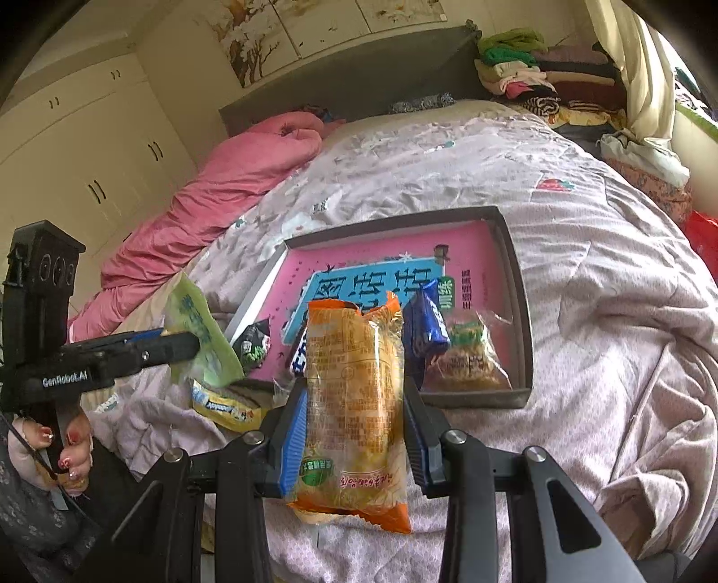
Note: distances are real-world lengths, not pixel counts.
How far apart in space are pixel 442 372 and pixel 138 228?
0.996 metres

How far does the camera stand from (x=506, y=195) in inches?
13.36

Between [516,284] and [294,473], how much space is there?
219 millimetres

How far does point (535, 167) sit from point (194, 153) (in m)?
3.092

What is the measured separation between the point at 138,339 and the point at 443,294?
254mm

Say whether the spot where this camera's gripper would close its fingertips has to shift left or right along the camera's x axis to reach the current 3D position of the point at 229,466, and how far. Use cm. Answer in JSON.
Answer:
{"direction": "left", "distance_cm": 3.6}

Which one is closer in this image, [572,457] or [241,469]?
[241,469]

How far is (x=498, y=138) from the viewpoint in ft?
1.833

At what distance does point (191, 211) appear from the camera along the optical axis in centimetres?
65.8

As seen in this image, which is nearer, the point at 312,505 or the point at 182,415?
the point at 312,505

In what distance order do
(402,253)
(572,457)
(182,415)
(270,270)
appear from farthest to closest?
(270,270)
(402,253)
(182,415)
(572,457)

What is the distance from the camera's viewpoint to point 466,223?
29.8 centimetres

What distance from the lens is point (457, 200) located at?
382 millimetres

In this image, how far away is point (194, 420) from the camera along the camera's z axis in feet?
0.743

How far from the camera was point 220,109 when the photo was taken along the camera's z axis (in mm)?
1791

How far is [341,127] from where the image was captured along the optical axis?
5.096 feet

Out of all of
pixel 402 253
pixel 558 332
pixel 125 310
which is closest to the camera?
pixel 558 332

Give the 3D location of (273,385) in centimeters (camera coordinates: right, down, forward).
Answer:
(-7.1, 6.2, 22.4)

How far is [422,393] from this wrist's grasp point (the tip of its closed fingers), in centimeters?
5.8

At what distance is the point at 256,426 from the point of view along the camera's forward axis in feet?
0.710

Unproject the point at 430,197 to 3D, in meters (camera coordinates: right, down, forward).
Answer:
(0.123, -0.191, 0.412)

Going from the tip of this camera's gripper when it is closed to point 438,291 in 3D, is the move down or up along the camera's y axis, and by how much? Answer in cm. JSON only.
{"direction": "up", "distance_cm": 5.8}

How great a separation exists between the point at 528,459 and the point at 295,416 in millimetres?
78

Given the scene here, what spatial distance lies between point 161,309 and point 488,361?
65.7 centimetres

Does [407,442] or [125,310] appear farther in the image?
[125,310]

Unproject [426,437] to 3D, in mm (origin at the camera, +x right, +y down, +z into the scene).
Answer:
(22, 38, 77)

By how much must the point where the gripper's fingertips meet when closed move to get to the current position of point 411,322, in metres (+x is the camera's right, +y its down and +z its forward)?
(0.038, -0.031, 0.059)
